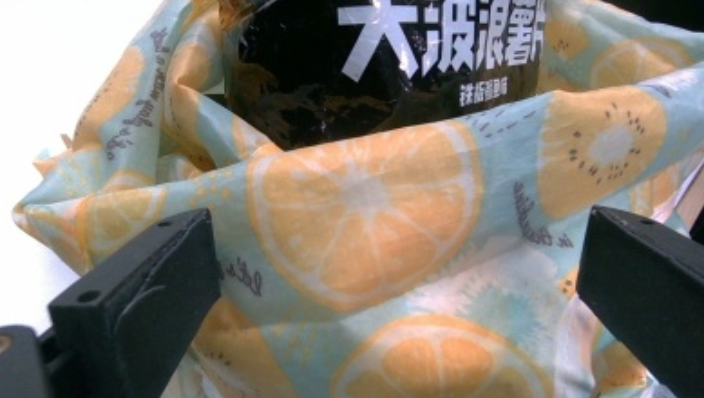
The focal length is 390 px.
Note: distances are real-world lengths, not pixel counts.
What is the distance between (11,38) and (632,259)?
42.6 centimetres

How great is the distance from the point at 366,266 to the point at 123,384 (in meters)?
0.054

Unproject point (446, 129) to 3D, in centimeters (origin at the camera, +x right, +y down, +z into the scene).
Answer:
(2.2, -1.7, 9.3)

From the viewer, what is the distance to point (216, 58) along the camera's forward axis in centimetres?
12.7

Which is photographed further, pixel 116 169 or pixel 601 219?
pixel 116 169

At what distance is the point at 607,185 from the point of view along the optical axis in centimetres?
10.3

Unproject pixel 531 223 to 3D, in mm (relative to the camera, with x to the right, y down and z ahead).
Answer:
(49, 7, 105)

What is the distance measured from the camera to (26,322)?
0.158m

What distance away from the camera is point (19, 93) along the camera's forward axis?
264 mm

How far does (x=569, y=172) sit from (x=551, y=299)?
0.111ft

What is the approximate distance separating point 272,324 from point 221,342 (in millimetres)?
13

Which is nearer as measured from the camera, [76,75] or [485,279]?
[485,279]

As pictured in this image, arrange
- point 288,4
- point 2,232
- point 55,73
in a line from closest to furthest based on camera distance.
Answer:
point 288,4, point 2,232, point 55,73

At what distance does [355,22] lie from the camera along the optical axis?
99 mm

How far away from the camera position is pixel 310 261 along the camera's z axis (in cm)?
9.1

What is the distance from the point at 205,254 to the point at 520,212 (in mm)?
78

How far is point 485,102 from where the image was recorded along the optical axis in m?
0.125

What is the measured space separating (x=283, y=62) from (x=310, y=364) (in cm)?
7.9

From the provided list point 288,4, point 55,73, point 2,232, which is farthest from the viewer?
point 55,73

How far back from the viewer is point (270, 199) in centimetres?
8.1

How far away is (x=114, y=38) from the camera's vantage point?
35.0 centimetres

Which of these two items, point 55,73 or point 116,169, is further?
point 55,73

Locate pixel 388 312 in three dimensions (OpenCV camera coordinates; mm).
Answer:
(9, 28, 98)
